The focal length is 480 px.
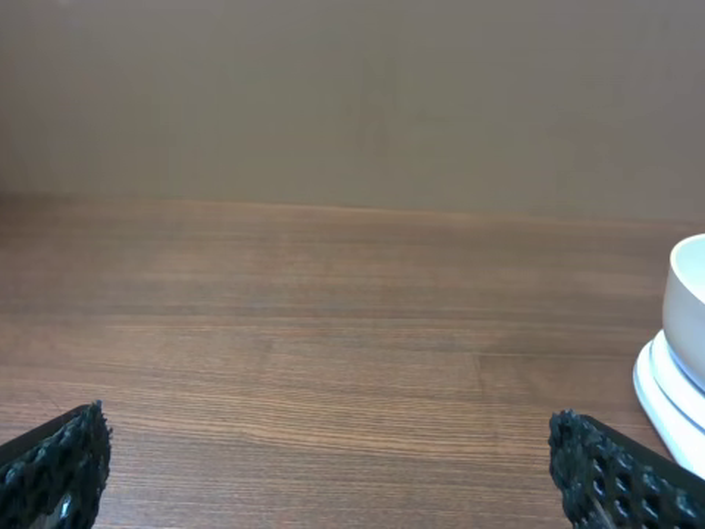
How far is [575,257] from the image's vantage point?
1.704 ft

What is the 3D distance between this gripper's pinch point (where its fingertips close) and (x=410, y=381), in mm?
263

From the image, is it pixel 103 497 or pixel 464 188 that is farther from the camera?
pixel 464 188

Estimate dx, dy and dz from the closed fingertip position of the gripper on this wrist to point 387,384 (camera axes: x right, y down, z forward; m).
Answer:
(0.028, 0.052, 0.250)

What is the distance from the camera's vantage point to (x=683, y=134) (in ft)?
1.817

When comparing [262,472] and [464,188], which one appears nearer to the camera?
[262,472]

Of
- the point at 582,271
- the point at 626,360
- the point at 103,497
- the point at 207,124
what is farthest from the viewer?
the point at 207,124

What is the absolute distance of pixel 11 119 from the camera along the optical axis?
23.17 inches

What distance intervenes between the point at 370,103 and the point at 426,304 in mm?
259

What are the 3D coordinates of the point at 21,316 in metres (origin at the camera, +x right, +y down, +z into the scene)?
(-0.284, 0.045, 0.399)

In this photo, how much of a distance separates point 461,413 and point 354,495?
97 mm

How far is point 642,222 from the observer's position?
0.606m

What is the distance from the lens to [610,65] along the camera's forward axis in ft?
1.708

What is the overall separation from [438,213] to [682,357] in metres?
0.353

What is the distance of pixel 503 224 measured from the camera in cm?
59.0

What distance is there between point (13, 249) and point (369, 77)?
43.4 centimetres

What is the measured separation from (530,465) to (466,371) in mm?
85

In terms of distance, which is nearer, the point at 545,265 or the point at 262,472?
the point at 262,472

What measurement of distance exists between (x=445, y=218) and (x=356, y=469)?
38.4 cm

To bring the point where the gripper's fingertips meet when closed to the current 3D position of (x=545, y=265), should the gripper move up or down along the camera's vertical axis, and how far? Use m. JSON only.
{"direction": "up", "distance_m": 0.033}

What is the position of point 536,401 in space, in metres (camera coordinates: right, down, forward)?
(0.129, 0.096, 0.334)

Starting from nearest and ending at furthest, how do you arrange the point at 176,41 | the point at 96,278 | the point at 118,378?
the point at 118,378, the point at 96,278, the point at 176,41

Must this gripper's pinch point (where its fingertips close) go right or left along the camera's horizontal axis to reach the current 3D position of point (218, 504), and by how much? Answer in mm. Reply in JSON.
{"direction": "left", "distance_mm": 71}

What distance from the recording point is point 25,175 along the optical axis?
62.6 cm

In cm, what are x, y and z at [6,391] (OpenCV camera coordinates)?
(-24.3, 8.9, 32.6)

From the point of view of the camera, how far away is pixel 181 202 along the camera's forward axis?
622 mm

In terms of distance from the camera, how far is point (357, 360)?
366 millimetres
